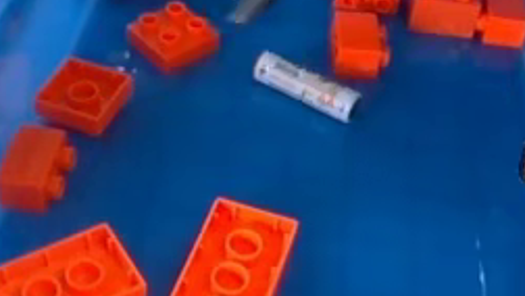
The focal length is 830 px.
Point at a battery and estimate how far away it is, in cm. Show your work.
Pixel: (286, 78)
Edges: (254, 64), (353, 108)
Apparent size = √((353 - 254)² + (108 - 64)²) = 108 px
Real size ≈ 4.5 cm
Depth = focal length · real size / apparent size = 830 · 4.5 / 108 = 34.6 cm
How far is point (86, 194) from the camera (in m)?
0.30
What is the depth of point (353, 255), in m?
0.28
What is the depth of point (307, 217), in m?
0.29
